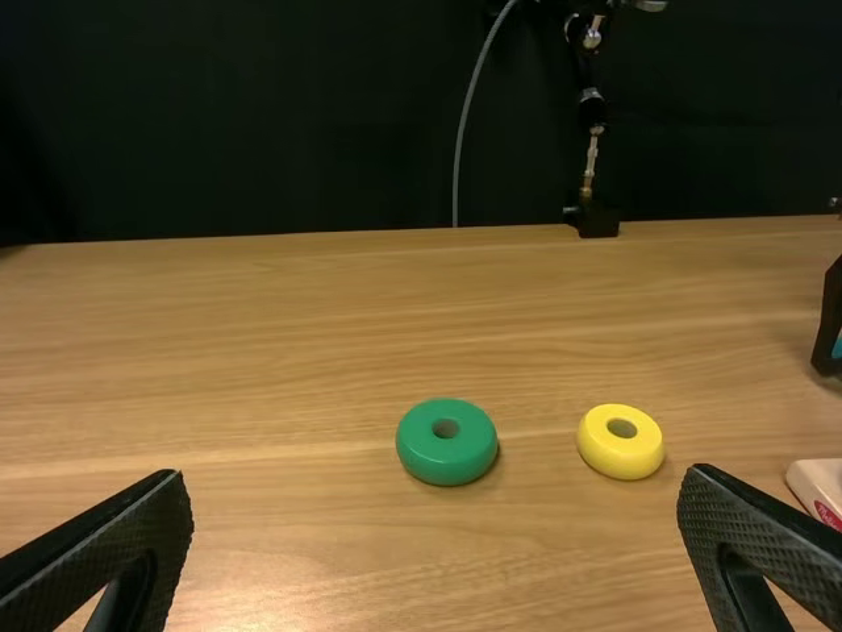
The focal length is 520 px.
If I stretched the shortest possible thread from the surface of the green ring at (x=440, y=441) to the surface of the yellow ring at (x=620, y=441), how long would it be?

~47 mm

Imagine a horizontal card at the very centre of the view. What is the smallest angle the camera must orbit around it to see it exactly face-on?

~59 deg

